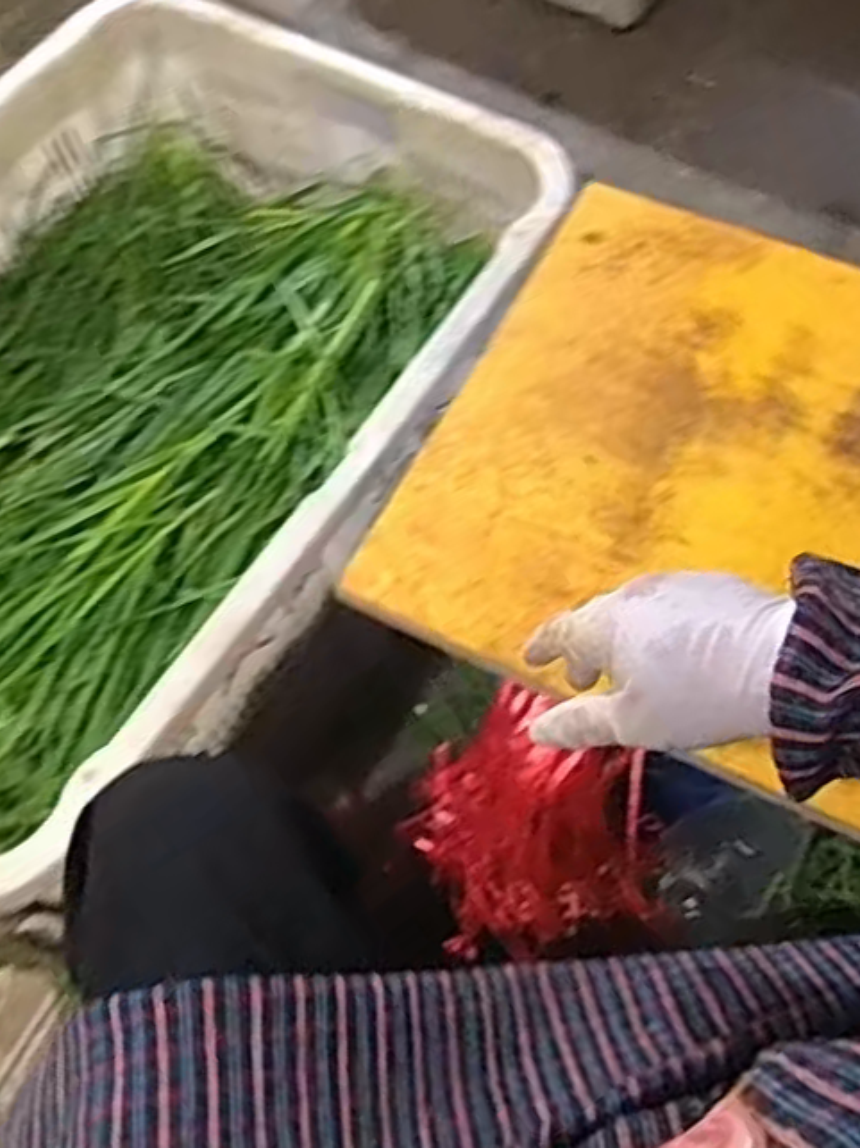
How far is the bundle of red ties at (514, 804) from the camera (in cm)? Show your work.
Endpoints: (516, 682), (516, 958)
Actual span ~ 16.9 cm
Span in the image = 958 - 682 = 276 px
Focal length ~ 1090 px
Depth = focal length * actual span / span in the image = 1090 * 16.9 / 276 = 66.7 cm
